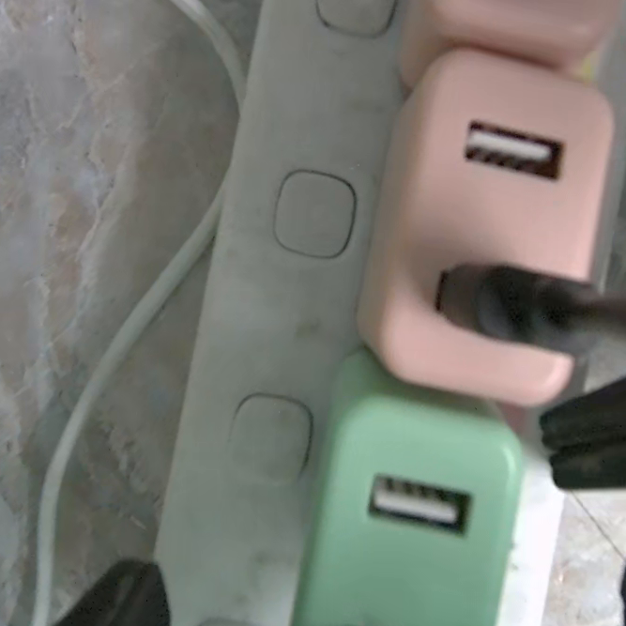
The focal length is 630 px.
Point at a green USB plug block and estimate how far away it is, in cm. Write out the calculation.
Position in the image: (405, 561)
Edge pixels: (310, 536), (504, 572)
Span in the image = √((504 − 310)² + (572 − 536)²) = 197 px
Actual span ≈ 2.5 cm
Distance = focal length × actual span ÷ span in the image = 630 × 2.5 ÷ 197 = 8.0 cm
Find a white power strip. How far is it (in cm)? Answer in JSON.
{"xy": [324, 88], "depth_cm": 12.4}
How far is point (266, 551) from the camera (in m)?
0.123
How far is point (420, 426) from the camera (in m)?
0.079
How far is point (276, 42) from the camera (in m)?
0.124
